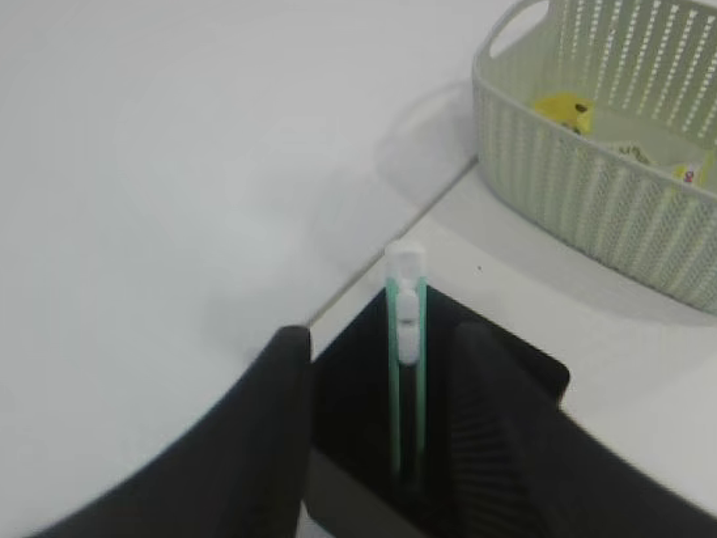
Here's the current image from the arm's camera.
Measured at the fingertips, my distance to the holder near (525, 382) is 33 millimetres.
